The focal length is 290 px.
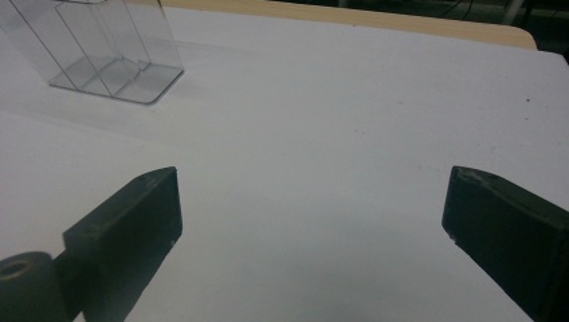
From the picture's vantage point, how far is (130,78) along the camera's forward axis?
241 millimetres

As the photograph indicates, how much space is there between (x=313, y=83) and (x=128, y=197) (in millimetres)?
218

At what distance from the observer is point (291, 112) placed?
24.0cm

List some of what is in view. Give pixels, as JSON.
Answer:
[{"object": "clear plastic organiser", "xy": [94, 46]}]

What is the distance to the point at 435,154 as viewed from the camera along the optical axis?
204 mm

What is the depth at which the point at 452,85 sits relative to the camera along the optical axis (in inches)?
9.90

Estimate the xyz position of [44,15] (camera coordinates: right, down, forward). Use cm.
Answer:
(-17.3, -10.6, 21.1)

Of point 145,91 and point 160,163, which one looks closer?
point 160,163

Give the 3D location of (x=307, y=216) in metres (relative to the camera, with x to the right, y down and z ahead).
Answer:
(0.015, 0.034, 0.178)

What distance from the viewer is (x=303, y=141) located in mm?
218

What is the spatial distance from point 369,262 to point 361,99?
139 millimetres

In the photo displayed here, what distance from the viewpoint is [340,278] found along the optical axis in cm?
15.4

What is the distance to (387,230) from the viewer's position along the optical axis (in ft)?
0.56

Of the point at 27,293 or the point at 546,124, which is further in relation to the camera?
the point at 546,124

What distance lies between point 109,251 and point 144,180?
2.4cm

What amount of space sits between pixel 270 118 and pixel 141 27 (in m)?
0.13

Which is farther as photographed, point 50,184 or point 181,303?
point 50,184

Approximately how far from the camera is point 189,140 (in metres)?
0.23
